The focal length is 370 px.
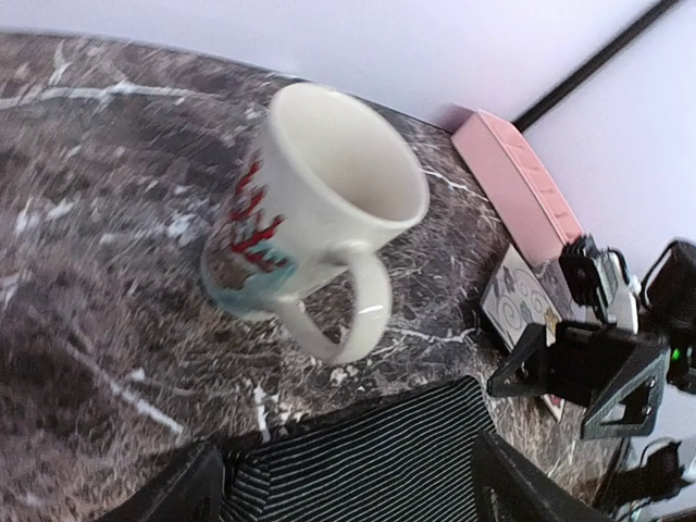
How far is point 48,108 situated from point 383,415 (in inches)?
14.37

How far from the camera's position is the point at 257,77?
0.405 metres

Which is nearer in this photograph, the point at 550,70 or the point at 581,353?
the point at 581,353

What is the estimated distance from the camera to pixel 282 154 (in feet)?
0.474

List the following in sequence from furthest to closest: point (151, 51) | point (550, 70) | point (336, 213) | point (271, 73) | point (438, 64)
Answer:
point (550, 70)
point (438, 64)
point (271, 73)
point (151, 51)
point (336, 213)

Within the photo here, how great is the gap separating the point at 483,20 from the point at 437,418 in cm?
57.0

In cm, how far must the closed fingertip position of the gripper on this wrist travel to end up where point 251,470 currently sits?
12.6

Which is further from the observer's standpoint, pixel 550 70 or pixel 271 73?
pixel 550 70

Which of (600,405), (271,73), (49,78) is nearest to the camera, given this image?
(600,405)

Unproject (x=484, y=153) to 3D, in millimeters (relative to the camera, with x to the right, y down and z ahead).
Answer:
(259, -193, 609)

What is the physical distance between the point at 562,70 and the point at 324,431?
839mm

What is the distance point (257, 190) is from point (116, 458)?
162mm

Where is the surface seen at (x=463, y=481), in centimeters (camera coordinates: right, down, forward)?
(10.9, 19.0, 27.4)

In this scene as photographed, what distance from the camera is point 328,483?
0.679 ft

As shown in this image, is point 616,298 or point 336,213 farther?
point 616,298

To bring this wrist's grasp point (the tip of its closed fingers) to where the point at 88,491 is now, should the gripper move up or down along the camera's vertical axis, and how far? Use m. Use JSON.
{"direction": "down", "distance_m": 0.066}

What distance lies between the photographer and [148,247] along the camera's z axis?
23.1 cm

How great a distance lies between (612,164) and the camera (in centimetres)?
64.1

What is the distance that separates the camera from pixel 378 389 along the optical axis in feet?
0.941

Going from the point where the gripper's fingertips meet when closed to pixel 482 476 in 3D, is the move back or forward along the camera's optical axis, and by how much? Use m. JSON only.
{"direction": "back", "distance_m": 0.020}

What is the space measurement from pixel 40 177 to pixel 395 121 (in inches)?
19.56

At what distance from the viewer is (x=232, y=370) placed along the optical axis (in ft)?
0.745

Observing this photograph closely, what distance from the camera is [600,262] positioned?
21.8cm

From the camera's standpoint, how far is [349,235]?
15.8cm

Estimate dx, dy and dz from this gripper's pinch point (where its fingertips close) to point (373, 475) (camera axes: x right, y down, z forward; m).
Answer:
(0.022, 0.094, 0.137)

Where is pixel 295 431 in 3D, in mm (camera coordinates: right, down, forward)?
(-29, 112, 229)

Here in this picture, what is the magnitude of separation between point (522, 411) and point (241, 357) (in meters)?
0.345
